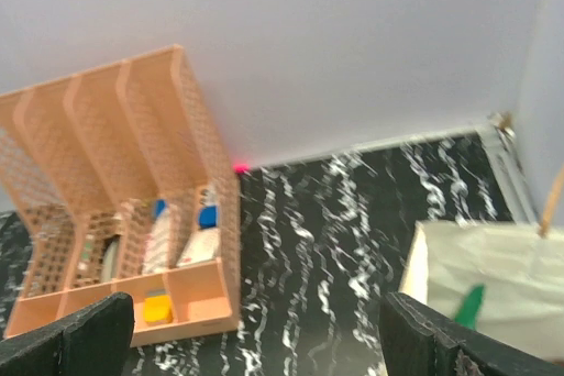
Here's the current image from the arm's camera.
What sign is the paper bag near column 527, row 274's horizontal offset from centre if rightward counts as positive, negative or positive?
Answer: positive
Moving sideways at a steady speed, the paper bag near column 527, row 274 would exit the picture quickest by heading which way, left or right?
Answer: right
